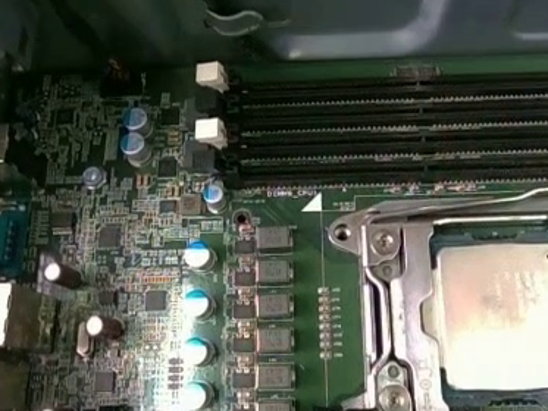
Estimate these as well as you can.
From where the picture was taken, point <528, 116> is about 18.6 cm away.
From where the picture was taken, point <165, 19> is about 18.4 cm away.
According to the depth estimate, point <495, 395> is 16.0 cm from the camera.
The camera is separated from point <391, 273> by 17.5 cm.
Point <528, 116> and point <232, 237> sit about 10.5 cm from each other.
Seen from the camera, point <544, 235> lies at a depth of 17.3 cm.
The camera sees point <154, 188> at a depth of 19.5 cm.
